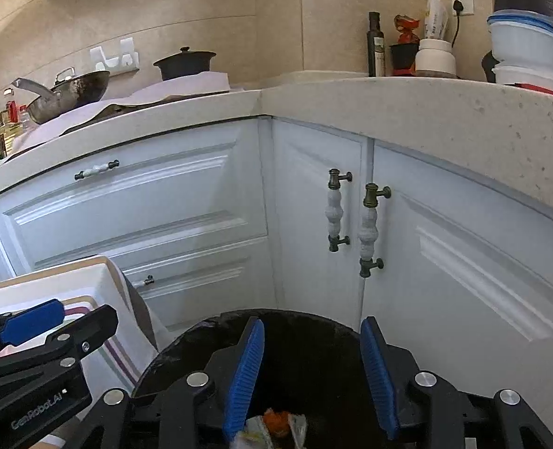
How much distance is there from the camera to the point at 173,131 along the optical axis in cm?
59.7

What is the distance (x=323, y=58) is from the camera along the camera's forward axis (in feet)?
2.223

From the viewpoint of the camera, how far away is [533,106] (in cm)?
9.5

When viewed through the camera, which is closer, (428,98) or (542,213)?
(542,213)

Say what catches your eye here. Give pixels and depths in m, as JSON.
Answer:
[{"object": "countertop", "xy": [453, 106], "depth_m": 0.153}]

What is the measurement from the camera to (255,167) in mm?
694

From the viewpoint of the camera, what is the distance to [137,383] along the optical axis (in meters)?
0.243

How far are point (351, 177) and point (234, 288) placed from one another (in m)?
0.565

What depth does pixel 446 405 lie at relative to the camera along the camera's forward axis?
0.055 meters

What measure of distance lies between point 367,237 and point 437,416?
0.874 feet

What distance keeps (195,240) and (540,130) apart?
2.371ft

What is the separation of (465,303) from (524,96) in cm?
18.2

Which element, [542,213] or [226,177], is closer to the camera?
[542,213]

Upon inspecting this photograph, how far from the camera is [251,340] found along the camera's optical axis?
0.333 feet

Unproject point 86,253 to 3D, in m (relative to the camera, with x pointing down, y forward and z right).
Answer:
(0.059, 0.635, -0.499)

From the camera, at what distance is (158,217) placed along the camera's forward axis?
2.200 ft

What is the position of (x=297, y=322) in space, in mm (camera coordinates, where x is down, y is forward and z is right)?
(111, 315, 22)

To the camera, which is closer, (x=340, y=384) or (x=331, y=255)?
(x=340, y=384)
